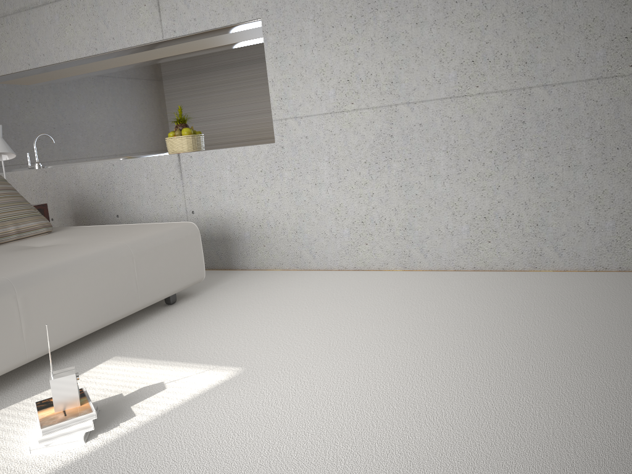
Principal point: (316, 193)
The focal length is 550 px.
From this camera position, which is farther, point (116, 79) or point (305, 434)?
point (116, 79)

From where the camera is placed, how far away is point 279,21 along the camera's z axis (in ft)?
13.4

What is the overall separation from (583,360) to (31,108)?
7200mm

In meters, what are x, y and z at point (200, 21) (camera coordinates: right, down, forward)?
(-0.93, -1.38, 4.38)

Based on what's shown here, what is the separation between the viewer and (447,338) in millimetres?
2607

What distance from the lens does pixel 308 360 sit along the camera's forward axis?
2530 mm

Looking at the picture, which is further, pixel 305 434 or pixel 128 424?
pixel 128 424

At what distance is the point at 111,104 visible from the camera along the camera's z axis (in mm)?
8505

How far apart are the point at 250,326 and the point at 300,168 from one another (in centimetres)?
147

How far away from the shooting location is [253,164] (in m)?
4.35

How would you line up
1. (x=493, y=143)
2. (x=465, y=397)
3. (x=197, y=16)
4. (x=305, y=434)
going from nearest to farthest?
(x=305, y=434) → (x=465, y=397) → (x=493, y=143) → (x=197, y=16)

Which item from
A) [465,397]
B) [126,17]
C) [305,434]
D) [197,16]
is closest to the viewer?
[305,434]

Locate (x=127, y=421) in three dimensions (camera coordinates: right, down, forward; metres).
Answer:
(-0.73, 0.89, 2.13)

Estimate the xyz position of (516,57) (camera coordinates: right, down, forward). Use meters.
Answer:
(1.27, -0.86, 3.45)

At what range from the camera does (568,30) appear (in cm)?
331

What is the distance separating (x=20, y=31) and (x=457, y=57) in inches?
163

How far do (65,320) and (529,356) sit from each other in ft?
7.41

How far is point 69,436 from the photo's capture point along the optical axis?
6.54 ft

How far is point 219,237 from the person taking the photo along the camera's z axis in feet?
15.0

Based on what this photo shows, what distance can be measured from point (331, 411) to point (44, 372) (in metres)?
1.59

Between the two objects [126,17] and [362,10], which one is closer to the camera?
[362,10]

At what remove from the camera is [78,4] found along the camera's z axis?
4.87m

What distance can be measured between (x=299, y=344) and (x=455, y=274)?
1.43 m
